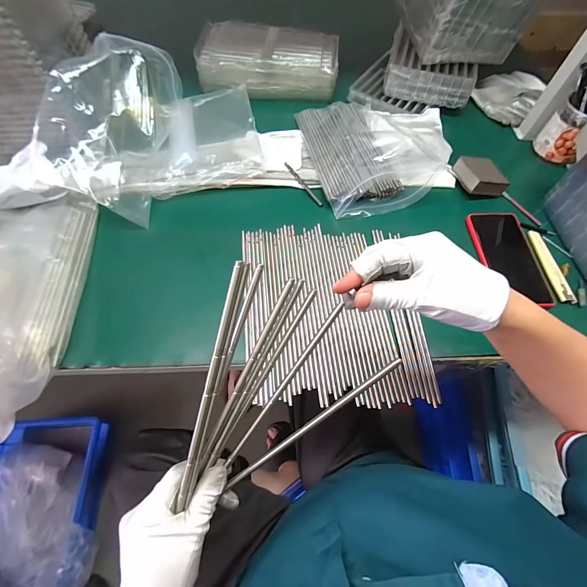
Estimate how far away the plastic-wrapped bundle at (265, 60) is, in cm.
63.9
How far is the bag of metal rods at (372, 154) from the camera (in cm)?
54.5
